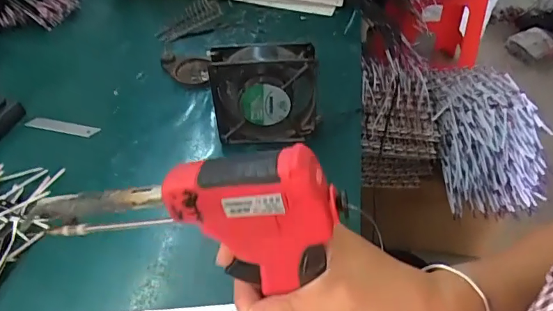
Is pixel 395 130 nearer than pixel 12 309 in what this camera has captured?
No

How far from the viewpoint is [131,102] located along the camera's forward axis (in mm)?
611

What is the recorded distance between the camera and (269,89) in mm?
498

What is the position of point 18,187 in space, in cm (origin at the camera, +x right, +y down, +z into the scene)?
(-29.0, 3.6, 50.2)

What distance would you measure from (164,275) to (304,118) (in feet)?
0.796

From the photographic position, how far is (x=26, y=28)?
74.9cm

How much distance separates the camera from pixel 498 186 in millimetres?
954

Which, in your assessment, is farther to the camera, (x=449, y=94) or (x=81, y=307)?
(x=449, y=94)

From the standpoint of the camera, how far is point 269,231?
238mm

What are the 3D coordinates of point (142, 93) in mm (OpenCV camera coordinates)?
(-187, -87, 625)

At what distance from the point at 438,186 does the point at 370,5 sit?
1.542 ft

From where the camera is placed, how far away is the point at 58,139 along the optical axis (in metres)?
0.552

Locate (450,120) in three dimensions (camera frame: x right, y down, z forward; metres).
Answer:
(0.384, -0.077, 0.984)

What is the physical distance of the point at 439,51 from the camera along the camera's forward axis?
5.662ft

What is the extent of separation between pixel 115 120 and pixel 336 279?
1.440 ft

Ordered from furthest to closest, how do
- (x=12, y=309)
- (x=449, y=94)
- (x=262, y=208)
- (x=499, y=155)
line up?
1. (x=449, y=94)
2. (x=499, y=155)
3. (x=12, y=309)
4. (x=262, y=208)

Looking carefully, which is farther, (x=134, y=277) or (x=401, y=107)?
(x=401, y=107)

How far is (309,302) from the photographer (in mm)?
246

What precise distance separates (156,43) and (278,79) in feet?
1.050

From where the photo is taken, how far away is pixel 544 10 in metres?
1.806

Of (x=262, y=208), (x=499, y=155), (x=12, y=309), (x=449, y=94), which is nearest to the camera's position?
(x=262, y=208)

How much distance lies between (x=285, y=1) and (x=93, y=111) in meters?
0.377

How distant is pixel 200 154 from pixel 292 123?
120 millimetres
